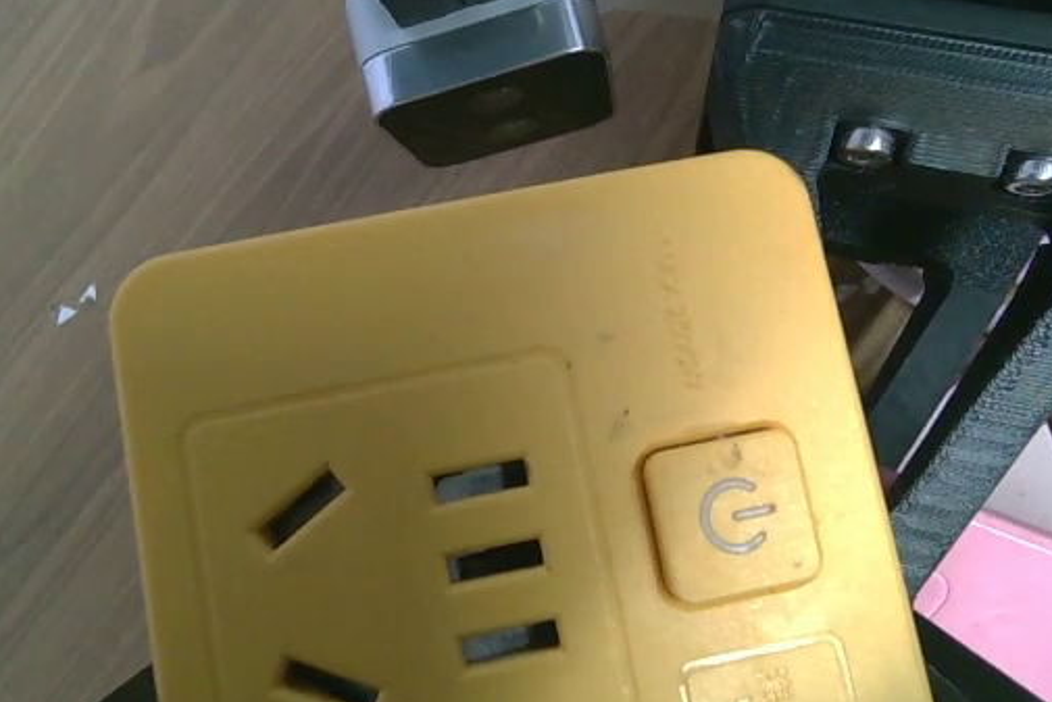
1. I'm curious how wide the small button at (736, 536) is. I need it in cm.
1.3 cm
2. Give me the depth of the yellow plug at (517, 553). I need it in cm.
6.6 cm
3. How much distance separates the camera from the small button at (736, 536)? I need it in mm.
66 mm
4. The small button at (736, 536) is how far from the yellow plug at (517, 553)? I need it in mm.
18 mm
